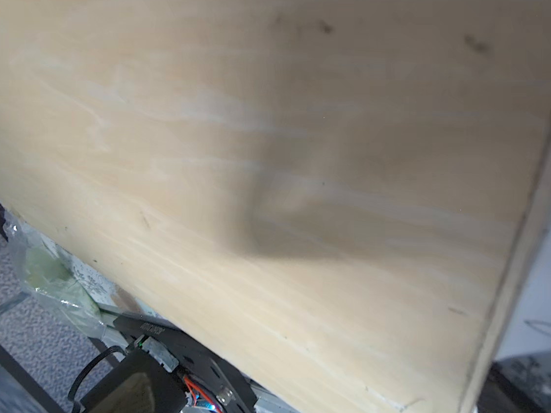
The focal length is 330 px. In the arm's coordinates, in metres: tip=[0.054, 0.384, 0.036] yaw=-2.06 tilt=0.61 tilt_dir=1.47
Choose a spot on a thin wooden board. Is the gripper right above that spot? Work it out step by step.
Thin wooden board: at (256, 98)
Spot straight below the gripper: (350, 327)
Offset right in the picture ≈ -0.030 m
Offset up in the picture ≈ 0.068 m
Picture right, in the arm's axes = (cos(yaw), sin(yaw)) = (cos(-2.06), sin(-2.06)) = (-0.470, -0.883)
Picture up, in the arm's axes = (-sin(yaw), cos(yaw)) = (0.883, -0.470)
Move = offset right × picture right + offset up × picture up = -0.030 × (-0.470, -0.883) + 0.068 × (0.883, -0.470) = (0.074, -0.005) m
Target = tip + move = (0.054, 0.384) + (0.074, -0.005) = (0.128, 0.379) m
Length of the move = √(0.074² + (-0.005)²) = 0.074 m
Lined up (within 0.02 m)? 0.074 ≥ 0.02, so no
